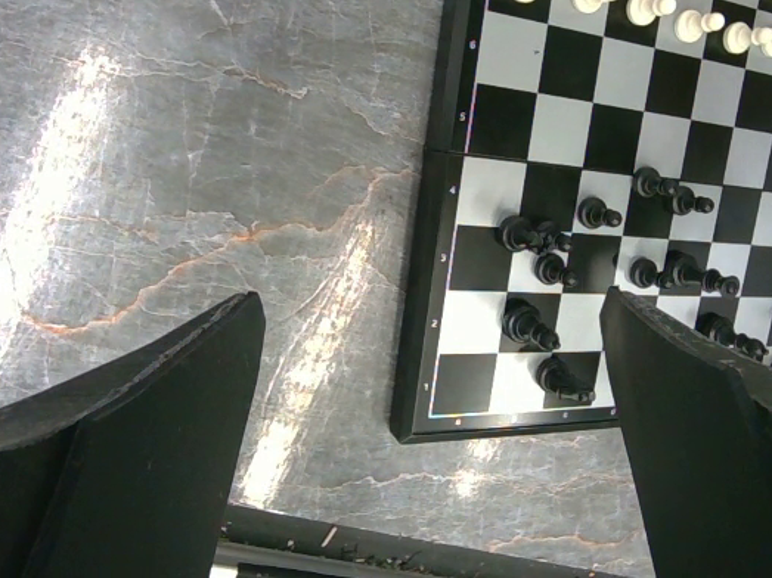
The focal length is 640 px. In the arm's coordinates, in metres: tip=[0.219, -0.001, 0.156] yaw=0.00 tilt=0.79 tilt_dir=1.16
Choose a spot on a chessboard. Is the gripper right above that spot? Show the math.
Chessboard: at (583, 99)
Going straight down, the gripper lands at: (308, 216)
Gap right in the image ≈ 0.132 m
Gap up in the image ≈ 0.052 m
Image right, in the arm's axes = (cos(yaw), sin(yaw)) = (cos(0.00), sin(0.00)) = (1.000, 0.000)
Image up, in the arm's axes = (-sin(yaw), cos(yaw)) = (0.000, 1.000)
Move = gap right × image right + gap up × image up = 0.132 × (1.000, 0.000) + 0.052 × (0.000, 1.000) = (0.132, 0.052) m
New position = tip + move = (0.219, -0.001) + (0.132, 0.052) = (0.351, 0.051) m
Distance to move = √(0.132² + 0.052²) = 0.142 m
Lined up (within 0.02 m)? 0.142 ≥ 0.02, so no
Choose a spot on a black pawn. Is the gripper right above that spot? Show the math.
Black pawn: at (557, 379)
Going straight down, the gripper lands at: (308, 216)
Gap right in the image ≈ 0.122 m
Gap up in the image ≈ -0.090 m
Image right, in the arm's axes = (cos(yaw), sin(yaw)) = (cos(0.00), sin(0.00)) = (1.000, 0.000)
Image up, in the arm's axes = (-sin(yaw), cos(yaw)) = (0.000, 1.000)
Move = gap right × image right + gap up × image up = 0.122 × (1.000, 0.000) + (-0.090) × (0.000, 1.000) = (0.122, -0.090) m
New position = tip + move = (0.219, -0.001) + (0.122, -0.090) = (0.341, -0.091) m
Distance to move = √(0.122² + (-0.090)²) = 0.152 m
Lined up (within 0.02 m)? 0.152 ≥ 0.02, so no
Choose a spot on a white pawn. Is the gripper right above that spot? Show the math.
White pawn: at (644, 9)
Going straight down, the gripper lands at: (308, 216)
Gap right in the image ≈ 0.162 m
Gap up in the image ≈ 0.096 m
Image right, in the arm's axes = (cos(yaw), sin(yaw)) = (cos(0.00), sin(0.00)) = (1.000, 0.000)
Image up, in the arm's axes = (-sin(yaw), cos(yaw)) = (0.000, 1.000)
Move = gap right × image right + gap up × image up = 0.162 × (1.000, 0.000) + 0.096 × (0.000, 1.000) = (0.162, 0.096) m
New position = tip + move = (0.219, -0.001) + (0.162, 0.096) = (0.381, 0.095) m
Distance to move = √(0.162² + 0.096²) = 0.188 m
Lined up (within 0.02 m)? 0.188 ≥ 0.02, so no
